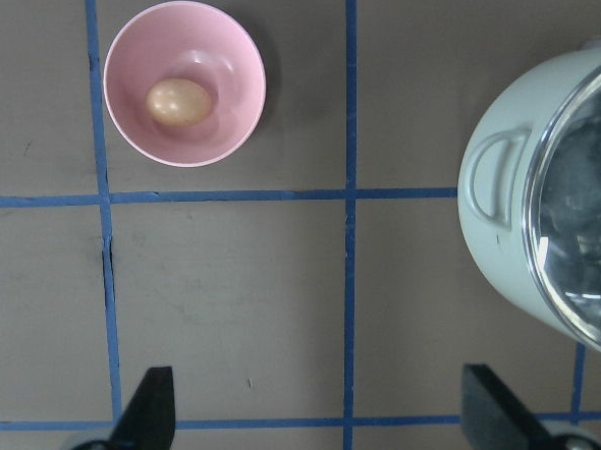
the lid distance from fingertips:
0.361 metres
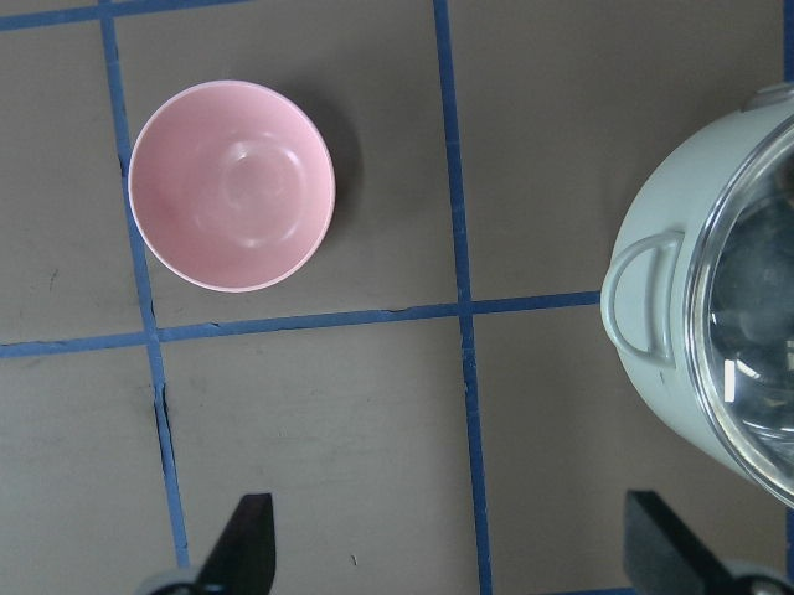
the lid distance from fingertips:
0.310 metres
